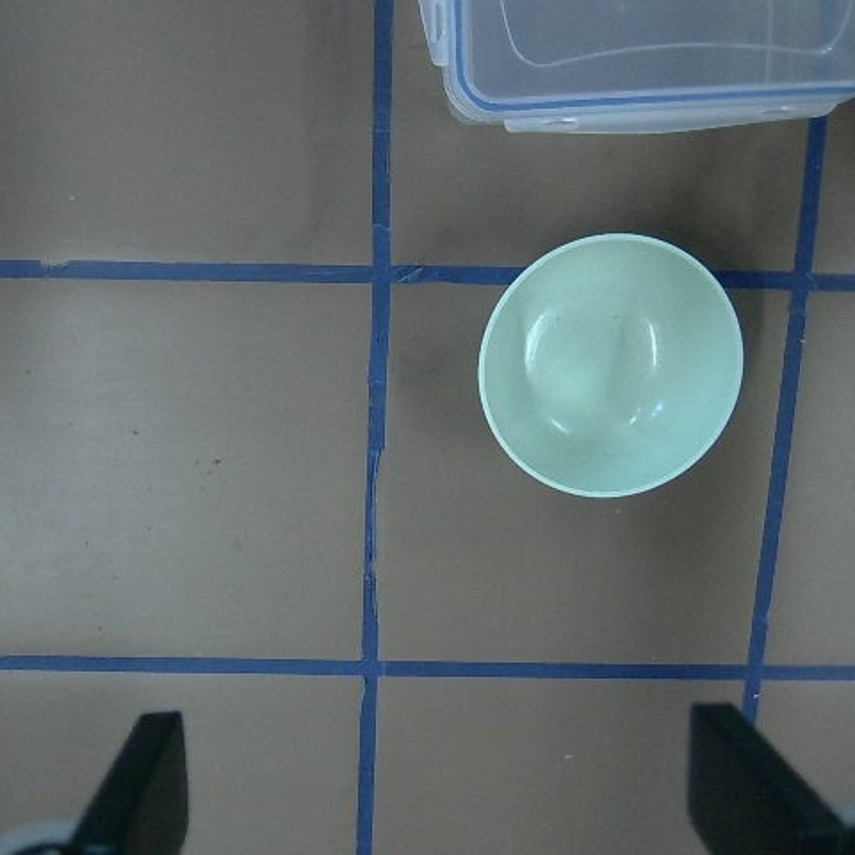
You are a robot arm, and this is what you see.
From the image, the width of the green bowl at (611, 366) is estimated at 134 mm.
